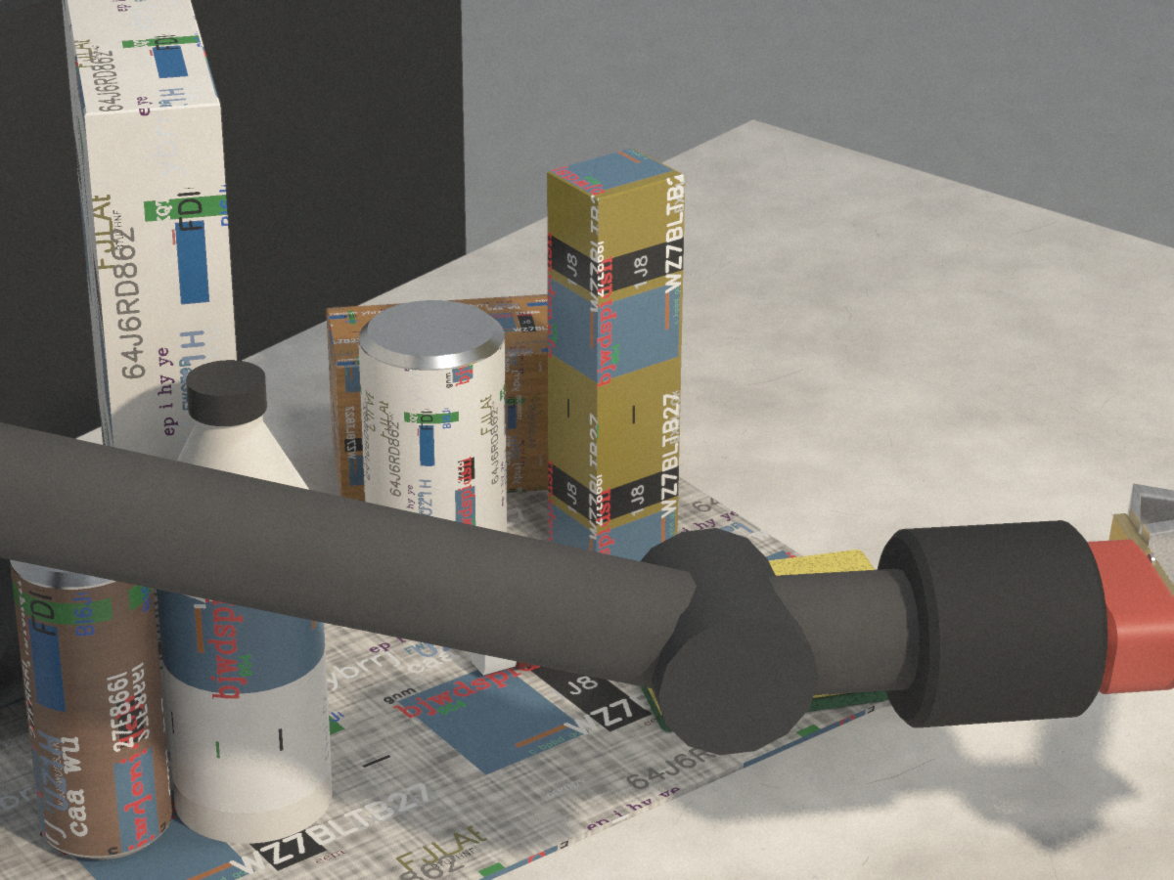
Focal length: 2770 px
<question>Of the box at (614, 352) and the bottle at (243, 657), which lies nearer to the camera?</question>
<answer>the bottle</answer>
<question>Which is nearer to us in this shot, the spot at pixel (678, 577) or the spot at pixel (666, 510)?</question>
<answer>the spot at pixel (678, 577)</answer>
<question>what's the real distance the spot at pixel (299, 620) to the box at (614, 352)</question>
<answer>approximately 23.3cm</answer>
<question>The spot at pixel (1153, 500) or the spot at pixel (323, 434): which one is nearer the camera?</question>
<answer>the spot at pixel (1153, 500)</answer>
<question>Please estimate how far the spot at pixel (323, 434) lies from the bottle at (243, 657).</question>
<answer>approximately 36.4cm</answer>
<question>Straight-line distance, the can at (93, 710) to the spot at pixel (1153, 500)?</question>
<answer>approximately 42.4cm</answer>
